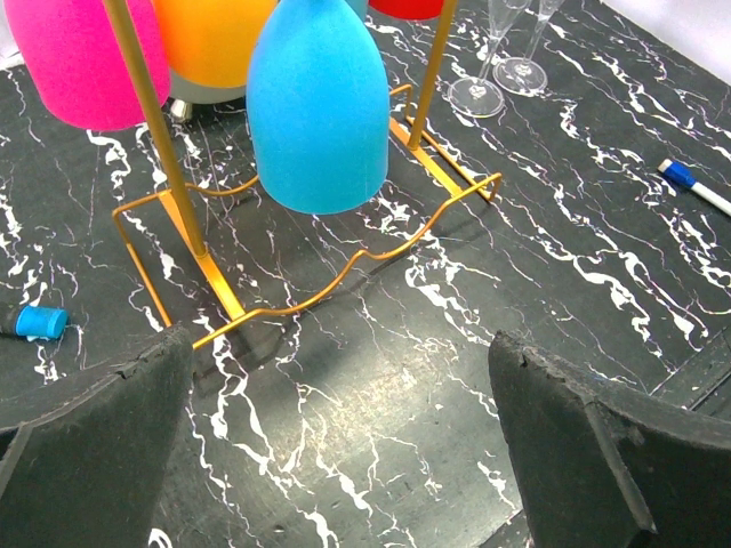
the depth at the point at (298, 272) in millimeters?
464mm
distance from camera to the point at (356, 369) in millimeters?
422mm
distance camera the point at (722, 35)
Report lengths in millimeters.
670mm
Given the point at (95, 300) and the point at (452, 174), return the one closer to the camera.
the point at (95, 300)
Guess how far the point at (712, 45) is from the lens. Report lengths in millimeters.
680mm
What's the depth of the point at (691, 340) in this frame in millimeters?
462mm
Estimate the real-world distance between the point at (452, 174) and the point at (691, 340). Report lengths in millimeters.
279mm
